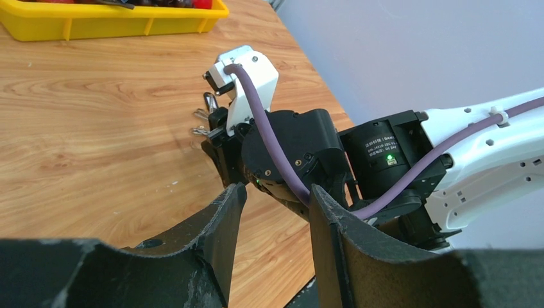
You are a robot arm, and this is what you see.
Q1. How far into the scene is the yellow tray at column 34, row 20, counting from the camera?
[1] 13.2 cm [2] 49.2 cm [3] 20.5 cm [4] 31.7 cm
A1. [4] 31.7 cm

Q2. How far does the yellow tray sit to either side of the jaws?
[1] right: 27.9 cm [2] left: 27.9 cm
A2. [2] left: 27.9 cm

